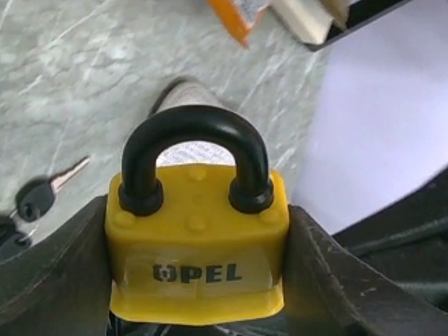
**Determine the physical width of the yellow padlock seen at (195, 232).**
approximately 4.3 centimeters

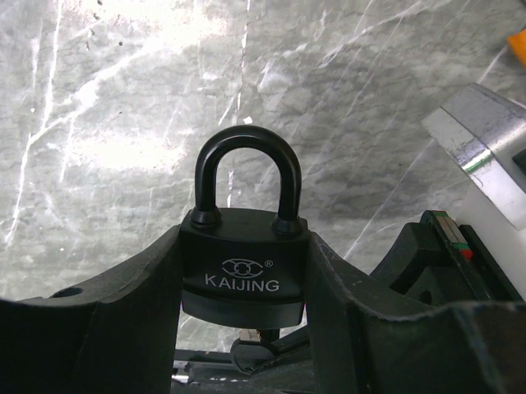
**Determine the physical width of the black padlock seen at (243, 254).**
approximately 5.2 centimeters

